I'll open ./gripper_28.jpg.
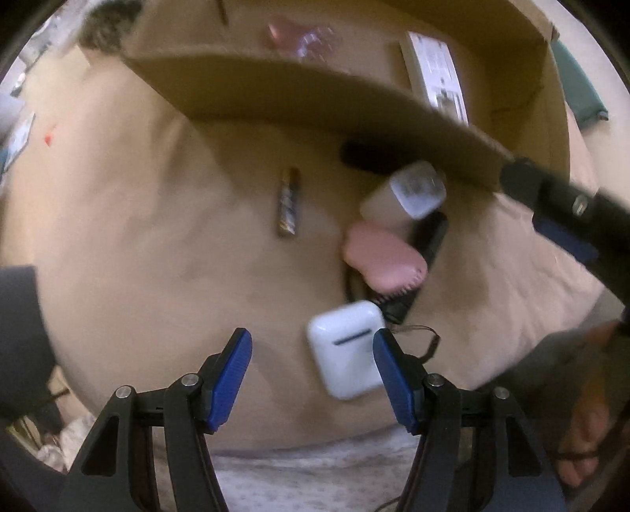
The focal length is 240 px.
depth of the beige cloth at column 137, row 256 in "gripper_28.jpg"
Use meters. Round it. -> 0.12 m.
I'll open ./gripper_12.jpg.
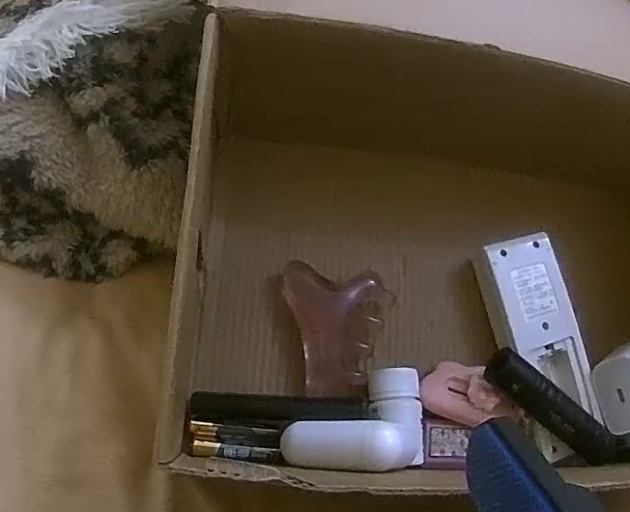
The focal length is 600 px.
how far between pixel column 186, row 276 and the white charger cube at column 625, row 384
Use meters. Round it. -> 0.23 m.
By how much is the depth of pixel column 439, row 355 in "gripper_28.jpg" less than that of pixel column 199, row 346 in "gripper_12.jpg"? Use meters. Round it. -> 0.12 m.
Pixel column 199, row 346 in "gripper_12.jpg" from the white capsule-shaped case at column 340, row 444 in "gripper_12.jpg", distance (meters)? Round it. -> 0.09 m.
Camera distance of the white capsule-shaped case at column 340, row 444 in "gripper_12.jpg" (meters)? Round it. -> 0.23 m.
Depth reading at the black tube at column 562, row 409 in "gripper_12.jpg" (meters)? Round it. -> 0.27 m.
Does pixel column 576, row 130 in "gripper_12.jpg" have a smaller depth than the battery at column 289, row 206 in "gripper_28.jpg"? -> No.
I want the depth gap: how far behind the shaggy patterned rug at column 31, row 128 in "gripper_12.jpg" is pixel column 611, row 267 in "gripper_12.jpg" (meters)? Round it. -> 0.07 m.
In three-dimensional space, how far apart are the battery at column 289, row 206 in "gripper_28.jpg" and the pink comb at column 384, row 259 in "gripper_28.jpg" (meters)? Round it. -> 0.06 m.
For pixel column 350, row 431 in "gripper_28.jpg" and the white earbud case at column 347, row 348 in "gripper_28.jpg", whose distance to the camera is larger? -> Pixel column 350, row 431 in "gripper_28.jpg".
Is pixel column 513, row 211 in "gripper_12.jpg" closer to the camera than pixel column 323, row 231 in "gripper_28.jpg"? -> No.
